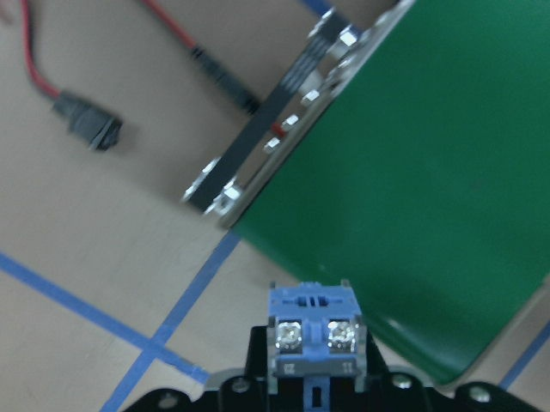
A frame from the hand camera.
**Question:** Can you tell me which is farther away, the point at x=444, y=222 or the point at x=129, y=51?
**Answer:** point at x=129, y=51

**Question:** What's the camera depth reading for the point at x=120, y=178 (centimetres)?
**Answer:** 25.4

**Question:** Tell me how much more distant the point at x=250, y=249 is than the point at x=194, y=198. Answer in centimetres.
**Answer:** 6.6

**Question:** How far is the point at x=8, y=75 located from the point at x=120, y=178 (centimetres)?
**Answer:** 8.9

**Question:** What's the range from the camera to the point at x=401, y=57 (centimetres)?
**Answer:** 18.9

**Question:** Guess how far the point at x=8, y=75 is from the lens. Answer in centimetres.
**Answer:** 23.9

